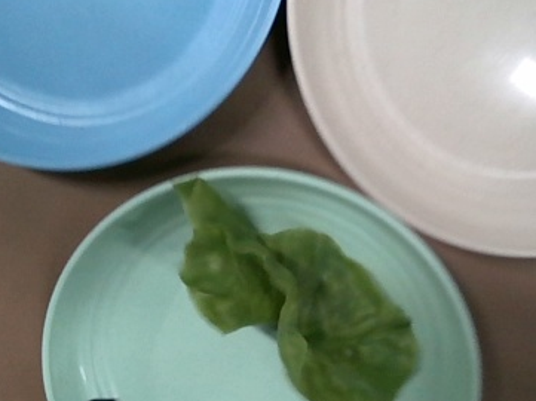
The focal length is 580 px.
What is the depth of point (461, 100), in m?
0.221
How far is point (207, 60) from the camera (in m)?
0.221
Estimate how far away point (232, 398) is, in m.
0.264
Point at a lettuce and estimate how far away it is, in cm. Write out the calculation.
Pixel: (348, 346)
Opposite edges: (183, 203), (397, 391)
Size in pixels = √((397 − 183)² + (391 − 203)²) = 285 px
Physical size ≈ 11.5 cm
Distance = focal length × physical size / size in pixels = 580 × 11.5 / 285 = 23.4 cm
